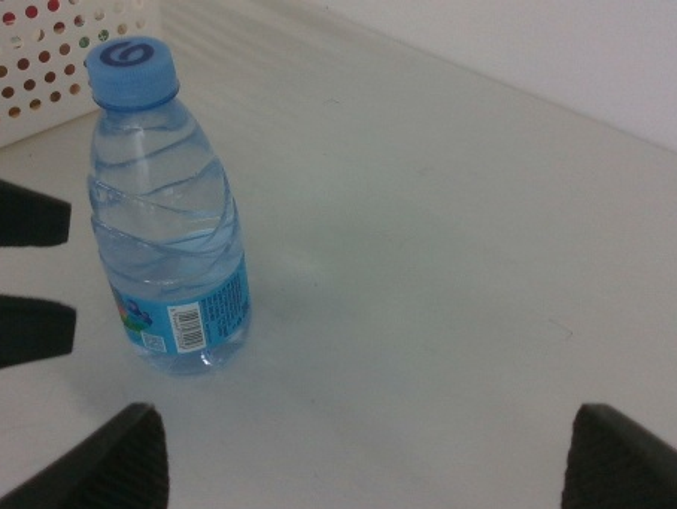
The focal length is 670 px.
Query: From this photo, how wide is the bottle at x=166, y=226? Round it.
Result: approx. 6cm
